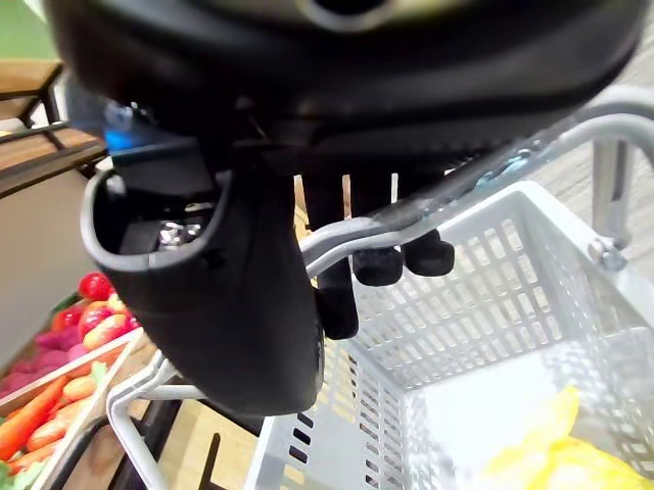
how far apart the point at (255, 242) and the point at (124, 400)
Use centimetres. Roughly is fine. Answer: 17
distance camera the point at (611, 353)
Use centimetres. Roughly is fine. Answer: 20
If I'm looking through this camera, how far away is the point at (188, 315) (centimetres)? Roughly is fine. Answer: 6
